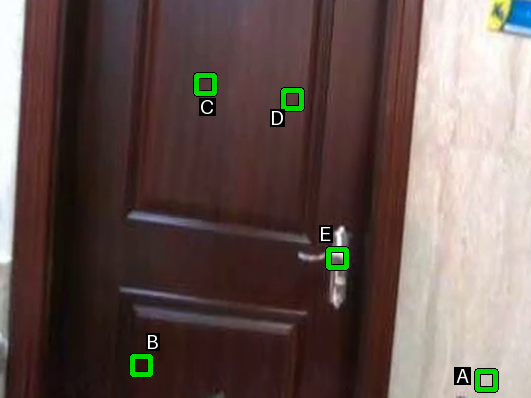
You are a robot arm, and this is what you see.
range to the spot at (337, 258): 115.2cm.
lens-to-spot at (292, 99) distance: 118.2cm.
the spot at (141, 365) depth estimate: 117.0cm.
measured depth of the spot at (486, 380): 105.7cm.
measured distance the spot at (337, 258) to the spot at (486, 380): 40.1cm.
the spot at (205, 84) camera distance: 118.8cm.
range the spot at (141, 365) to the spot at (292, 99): 59.0cm.
